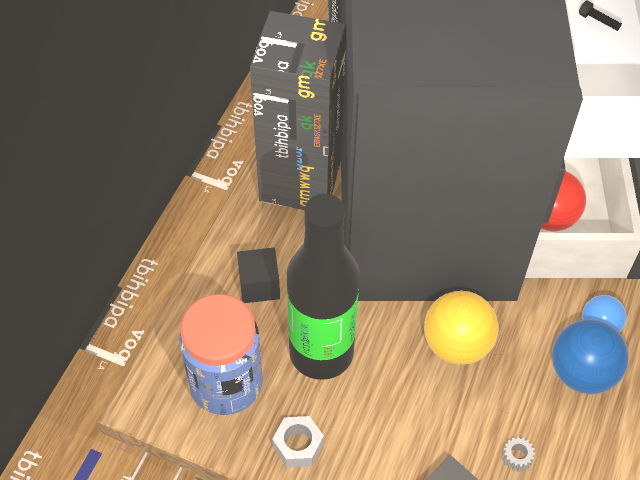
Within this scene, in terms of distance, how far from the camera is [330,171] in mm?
1052

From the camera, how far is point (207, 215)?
1.943 m

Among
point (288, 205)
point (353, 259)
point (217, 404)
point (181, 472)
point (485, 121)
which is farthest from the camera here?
point (181, 472)

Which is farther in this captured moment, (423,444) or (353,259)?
(423,444)

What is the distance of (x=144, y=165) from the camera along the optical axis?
1791 millimetres

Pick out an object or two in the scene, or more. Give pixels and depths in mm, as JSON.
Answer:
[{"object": "bottle", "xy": [322, 293], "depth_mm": 869}, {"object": "ball", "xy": [606, 311], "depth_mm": 990}]

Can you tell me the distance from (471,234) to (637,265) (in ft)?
0.607

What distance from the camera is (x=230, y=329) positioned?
35.20 inches

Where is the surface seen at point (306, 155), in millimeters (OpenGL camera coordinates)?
(-13, 79, -1016)

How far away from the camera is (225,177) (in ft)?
6.523

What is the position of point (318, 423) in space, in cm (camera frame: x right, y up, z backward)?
(-0.1, -16.3, -97.1)

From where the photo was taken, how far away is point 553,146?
836 mm

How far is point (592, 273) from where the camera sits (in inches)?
40.70

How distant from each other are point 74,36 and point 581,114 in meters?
0.801

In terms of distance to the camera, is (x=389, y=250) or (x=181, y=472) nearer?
(x=389, y=250)

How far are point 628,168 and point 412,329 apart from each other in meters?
0.254

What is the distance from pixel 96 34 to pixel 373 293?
0.659 metres

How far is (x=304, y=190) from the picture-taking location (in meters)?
1.064
